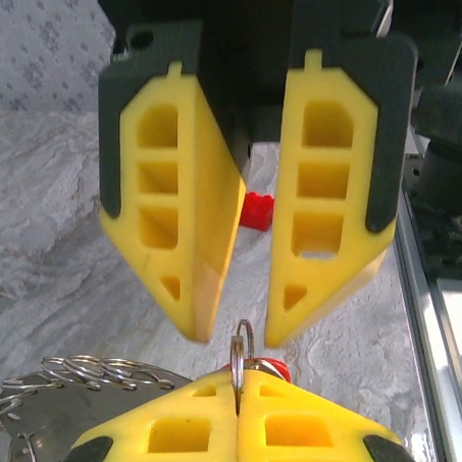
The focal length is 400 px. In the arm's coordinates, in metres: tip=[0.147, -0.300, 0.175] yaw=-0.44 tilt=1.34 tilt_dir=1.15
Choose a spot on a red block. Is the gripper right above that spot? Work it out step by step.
Red block: pixel (257, 206)
Going straight down, the gripper lands: below the picture
Offset right in the picture ≈ 0.012 m
Offset up in the picture ≈ 0.278 m
Picture right, in the arm's axes = (cos(yaw), sin(yaw)) = (cos(-0.44), sin(-0.44)) = (0.905, -0.426)
Picture up, in the arm's axes = (-sin(yaw), cos(yaw)) = (0.426, 0.905)
Move = offset right · picture right + offset up · picture up = 0.012 · (0.905, -0.426) + 0.278 · (0.426, 0.905) = (0.129, 0.246) m
Goal = tip + move = (0.147, -0.300) + (0.129, 0.246) = (0.276, -0.054) m
Length of the move = √(0.129² + 0.246²) = 0.278 m
Lined up (within 0.02 m)? 0.278 ≥ 0.02, so no
